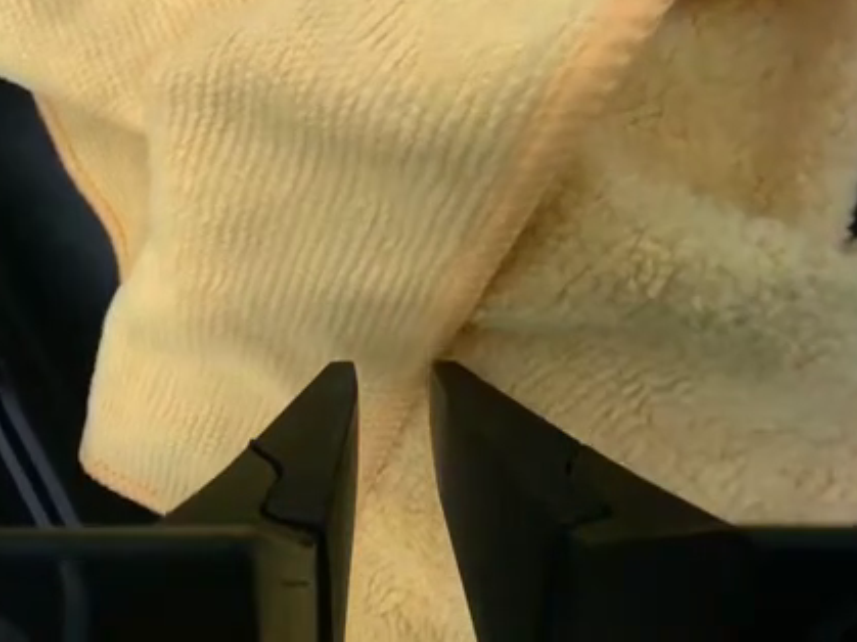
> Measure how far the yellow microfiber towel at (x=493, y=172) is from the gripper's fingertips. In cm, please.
~4 cm
